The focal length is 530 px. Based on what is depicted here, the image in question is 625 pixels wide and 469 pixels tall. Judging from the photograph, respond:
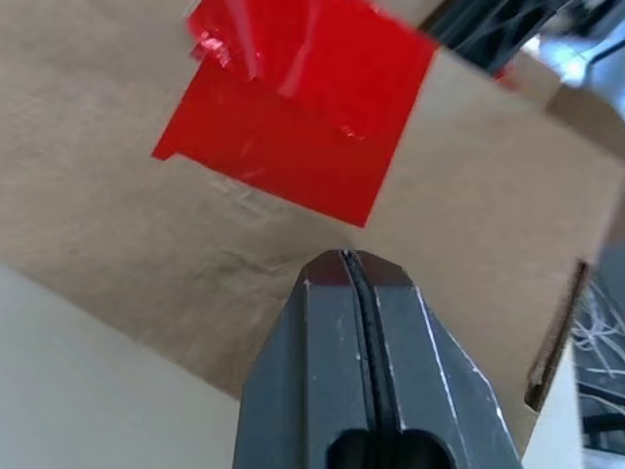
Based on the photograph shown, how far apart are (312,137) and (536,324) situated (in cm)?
6.2

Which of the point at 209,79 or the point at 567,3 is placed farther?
the point at 567,3

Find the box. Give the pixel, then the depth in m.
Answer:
[82,151], 0.098 m

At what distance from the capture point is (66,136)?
9.8 centimetres

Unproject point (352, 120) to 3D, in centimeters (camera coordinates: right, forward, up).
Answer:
(0.9, 11.3, 2.4)

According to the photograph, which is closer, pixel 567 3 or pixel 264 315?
pixel 264 315

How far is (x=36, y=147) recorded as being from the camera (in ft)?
0.315

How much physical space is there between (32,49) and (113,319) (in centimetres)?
5.4

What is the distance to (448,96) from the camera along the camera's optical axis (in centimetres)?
11.9

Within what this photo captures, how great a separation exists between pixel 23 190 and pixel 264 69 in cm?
5.2

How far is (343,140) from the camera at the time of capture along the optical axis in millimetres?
111

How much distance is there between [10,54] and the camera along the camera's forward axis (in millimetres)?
99

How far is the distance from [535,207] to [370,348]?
0.068 m

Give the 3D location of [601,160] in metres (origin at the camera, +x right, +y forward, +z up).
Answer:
(0.067, 0.122, 0.017)

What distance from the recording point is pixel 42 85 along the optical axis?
0.324ft

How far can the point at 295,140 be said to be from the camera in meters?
0.109

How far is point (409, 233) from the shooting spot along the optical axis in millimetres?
110
